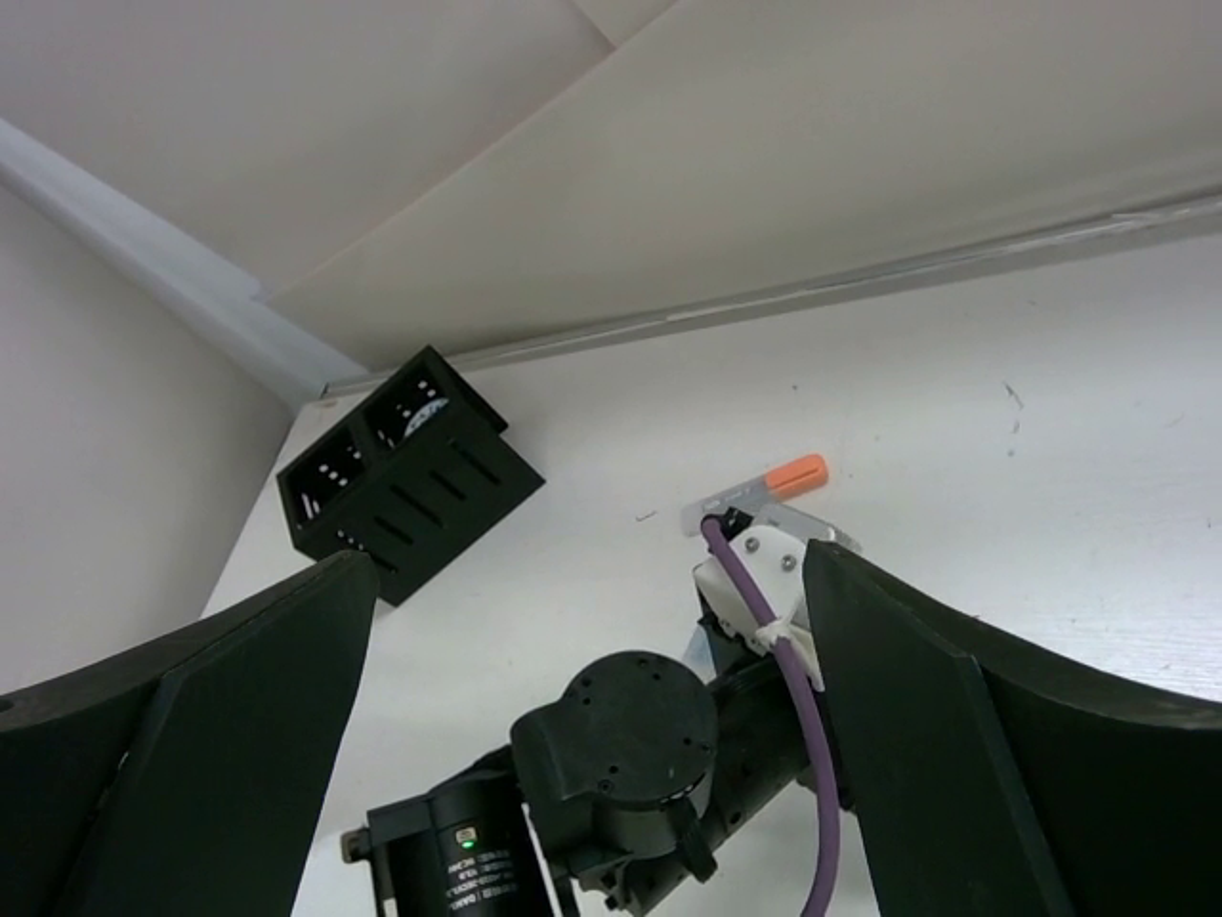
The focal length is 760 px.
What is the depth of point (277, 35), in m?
0.593
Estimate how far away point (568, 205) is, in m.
0.684
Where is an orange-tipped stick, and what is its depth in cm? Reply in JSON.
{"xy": [764, 488], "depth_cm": 57.9}
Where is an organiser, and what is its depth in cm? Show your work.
Position in the image: (407, 488)
Edge pixels: (344, 418), (459, 553)
Size in the image = sqrt((459 - 344)**2 + (553 - 418)**2) = 177 px
Actual size ~ 16.1 cm
Depth = focal length * actual size / size in the image = 760 * 16.1 / 177 = 69.1 cm
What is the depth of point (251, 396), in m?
1.045
